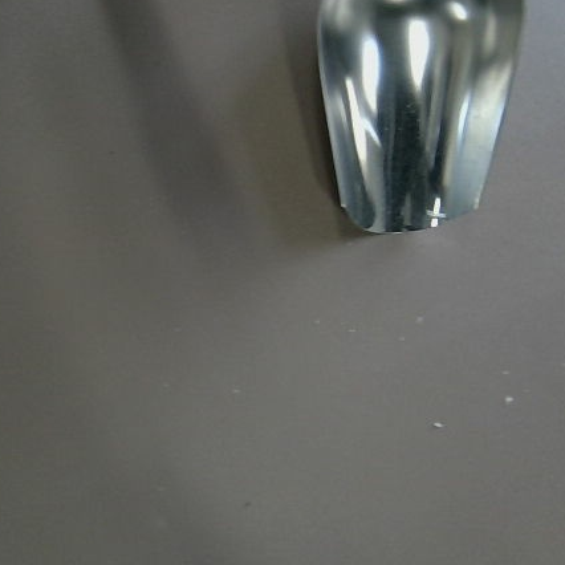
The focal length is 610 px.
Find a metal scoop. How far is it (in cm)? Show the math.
Pixel: (421, 15)
Edge pixels: (322, 80), (511, 80)
Size in the image = 511 - 322 = 189 px
Actual size ≈ 9.2 cm
Depth = focal length * actual size / size in the image = 610 * 9.2 / 189 = 29.7 cm
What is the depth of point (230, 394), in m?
0.315
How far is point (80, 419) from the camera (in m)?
0.311
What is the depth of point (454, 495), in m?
0.318
